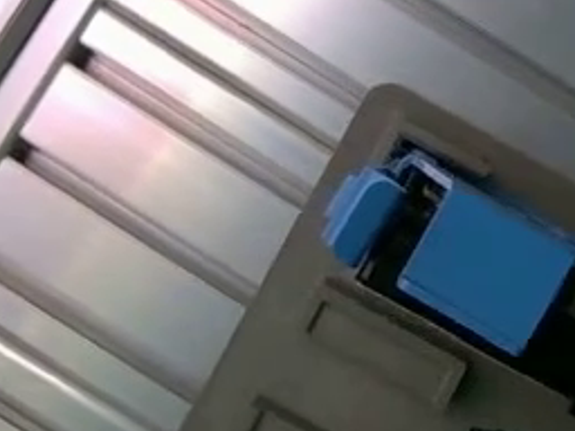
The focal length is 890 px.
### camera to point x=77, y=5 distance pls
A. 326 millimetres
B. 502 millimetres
A

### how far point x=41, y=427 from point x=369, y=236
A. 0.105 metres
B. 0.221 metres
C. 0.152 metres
B

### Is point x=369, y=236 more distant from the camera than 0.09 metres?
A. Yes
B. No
A

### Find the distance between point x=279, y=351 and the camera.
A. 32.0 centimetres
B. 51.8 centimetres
A

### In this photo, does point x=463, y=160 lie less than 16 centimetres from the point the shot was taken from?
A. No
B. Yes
A

